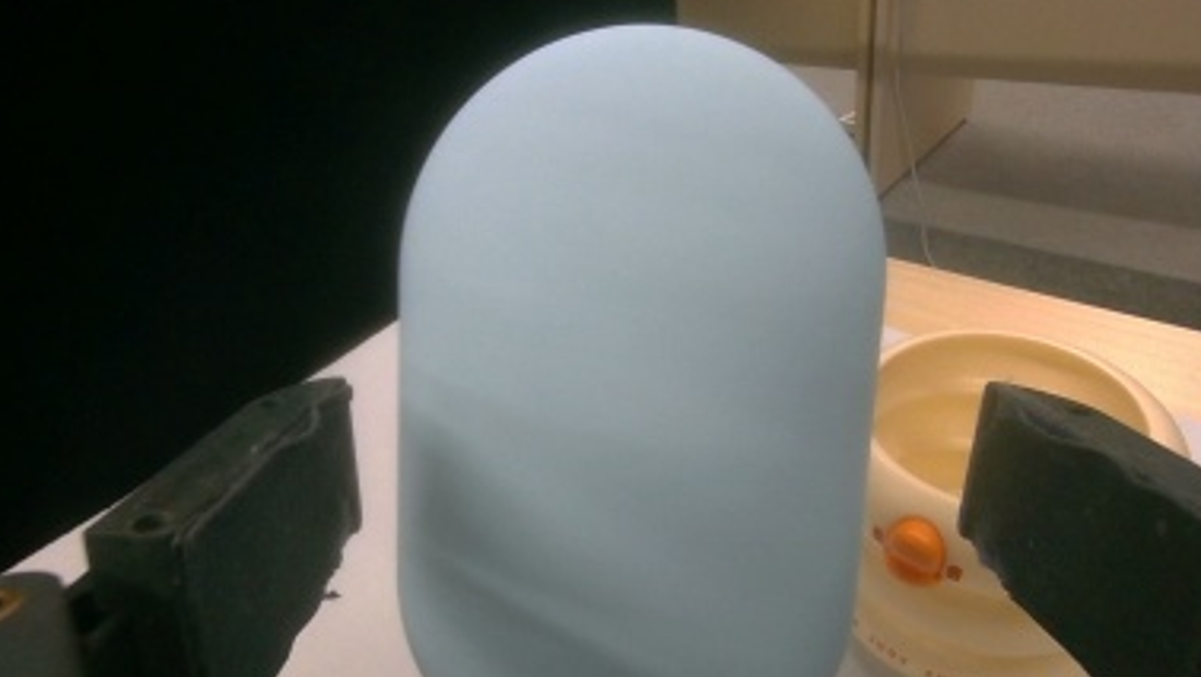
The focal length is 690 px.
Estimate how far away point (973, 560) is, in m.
0.190
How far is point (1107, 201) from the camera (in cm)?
164.5
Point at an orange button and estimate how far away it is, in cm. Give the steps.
Position in the image: (913, 541)
Edge pixels: (884, 549), (945, 549)
Span in pixels = 945 - 884 = 61 px
Actual span ≈ 1.7 cm
Distance = focal length × actual span / span in pixels = 690 × 1.7 / 61 = 19.2 cm
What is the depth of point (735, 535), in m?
0.103
